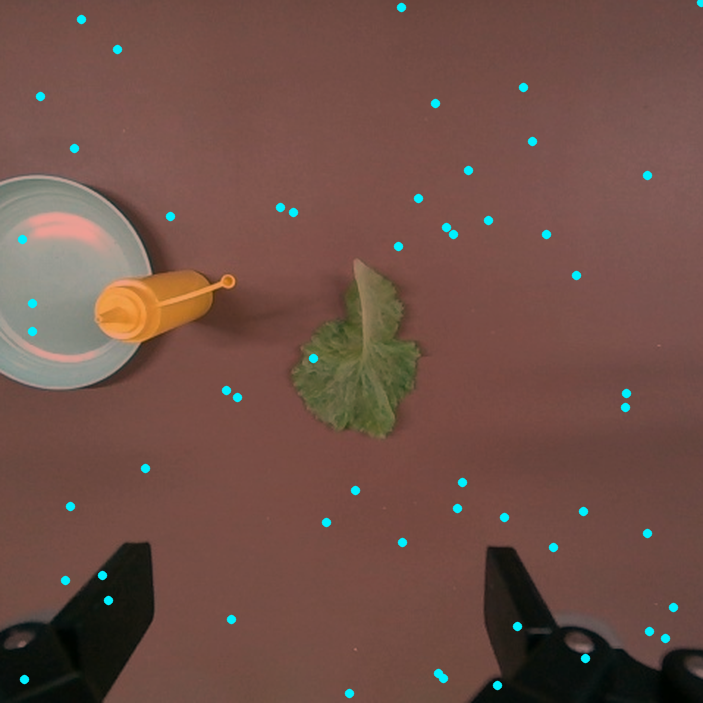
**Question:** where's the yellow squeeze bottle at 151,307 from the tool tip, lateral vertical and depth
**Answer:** 13.8 centimetres to the left; 6.4 centimetres up; 25.4 centimetres forward

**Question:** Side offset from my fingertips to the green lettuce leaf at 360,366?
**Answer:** 1.3 centimetres to the right

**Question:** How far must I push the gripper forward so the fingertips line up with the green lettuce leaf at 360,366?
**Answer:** 38.5 centimetres

